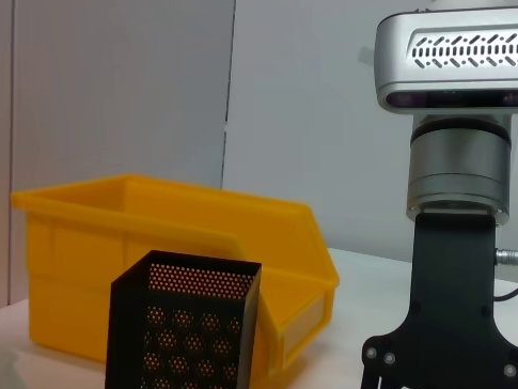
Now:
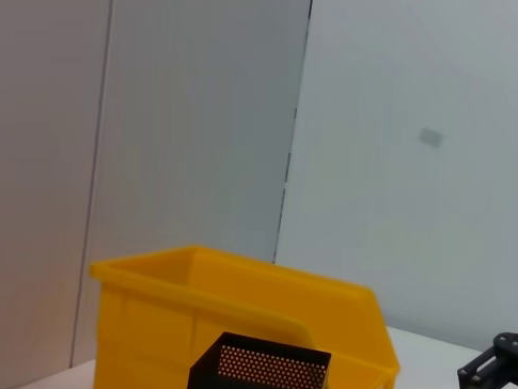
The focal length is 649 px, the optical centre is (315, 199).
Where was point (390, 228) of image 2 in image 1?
[332, 151]
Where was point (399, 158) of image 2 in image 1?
[338, 80]
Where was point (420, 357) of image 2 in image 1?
[365, 274]
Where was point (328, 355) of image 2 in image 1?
[258, 265]
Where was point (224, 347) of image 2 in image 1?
[153, 265]
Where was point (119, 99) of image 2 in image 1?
[30, 24]
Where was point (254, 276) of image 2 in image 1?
[189, 201]
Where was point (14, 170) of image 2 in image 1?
out of view
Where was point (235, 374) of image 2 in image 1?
[166, 291]
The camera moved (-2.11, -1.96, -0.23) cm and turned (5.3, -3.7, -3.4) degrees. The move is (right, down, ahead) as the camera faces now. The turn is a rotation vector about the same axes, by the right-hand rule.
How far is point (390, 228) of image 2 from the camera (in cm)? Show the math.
Same point in image 1: (332, 151)
Lens distortion: small
With the camera's turn undone = (332, 151) rotated by (-5.3, 3.7, 3.4) degrees = (375, 213)
Shift in x = 375 - 390 = -15 px
Pixels from centre = 375 - 315 = 60 px
Depth = (focal length * move right - pixels from centre * move ahead) / shift = (649 * (-2.11) - 60 * (-0.23)) / (-15) = (-1369.39 - (-13.8)) / (-15) = -1355.59 / (-15) = 90.4 cm
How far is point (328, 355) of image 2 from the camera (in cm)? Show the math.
Same point in image 1: (258, 265)
Lens distortion: small
With the camera's turn undone = (258, 265) rotated by (-5.3, 3.7, 3.4) degrees = (294, 324)
Shift in x = 294 - 328 = -34 px
Pixels from centre = 294 - 315 = -21 px
Depth = (focal length * move right - pixels from centre * move ahead) / shift = (649 * (-2.11) - (-21) * (-0.23)) / (-34) = (-1369.39 - 4.83) / (-34) = -1374.22 / (-34) = 40.4 cm
